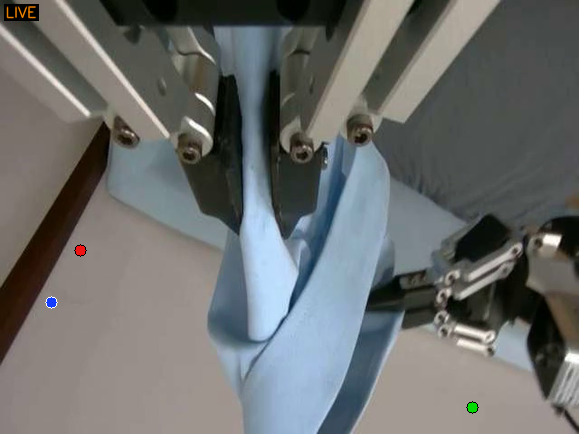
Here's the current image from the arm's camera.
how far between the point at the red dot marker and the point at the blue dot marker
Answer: about 91 mm
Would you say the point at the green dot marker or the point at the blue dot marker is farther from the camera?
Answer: the point at the green dot marker
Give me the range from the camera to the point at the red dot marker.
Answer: about 613 mm
